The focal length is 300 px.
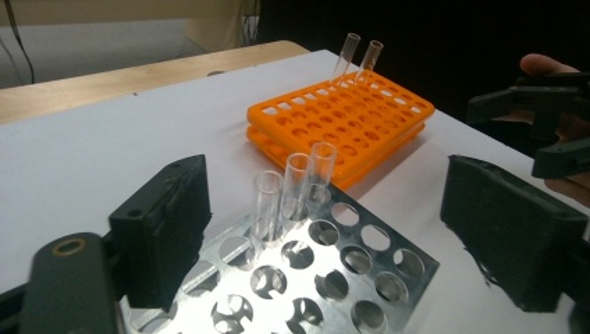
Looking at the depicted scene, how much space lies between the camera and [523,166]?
1.424 ft

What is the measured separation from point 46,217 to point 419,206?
0.339 metres

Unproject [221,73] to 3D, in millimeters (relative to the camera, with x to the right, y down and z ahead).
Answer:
(-120, -155, 497)

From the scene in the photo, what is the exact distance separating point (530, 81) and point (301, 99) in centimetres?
22.3

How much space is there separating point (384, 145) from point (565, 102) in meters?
0.153

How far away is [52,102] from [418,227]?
1.436 feet

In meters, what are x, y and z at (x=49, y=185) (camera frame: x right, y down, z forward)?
(-0.204, 0.015, 0.249)

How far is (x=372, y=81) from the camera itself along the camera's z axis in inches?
16.98

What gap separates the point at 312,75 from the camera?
0.514m

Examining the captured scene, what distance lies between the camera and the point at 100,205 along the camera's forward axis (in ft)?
0.805

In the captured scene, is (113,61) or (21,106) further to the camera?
(113,61)

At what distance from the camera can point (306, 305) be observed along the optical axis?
5.77 inches

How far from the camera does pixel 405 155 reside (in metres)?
0.395

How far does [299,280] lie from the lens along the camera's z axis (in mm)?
154

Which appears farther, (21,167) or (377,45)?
(377,45)

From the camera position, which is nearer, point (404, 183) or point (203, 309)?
point (203, 309)

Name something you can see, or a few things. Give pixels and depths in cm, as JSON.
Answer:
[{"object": "orange plastic tube rack", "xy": [341, 121], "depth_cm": 32.9}, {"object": "shiny perforated metal rack", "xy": [362, 262], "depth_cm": 17.3}]

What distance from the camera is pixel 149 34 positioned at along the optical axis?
194.7 cm
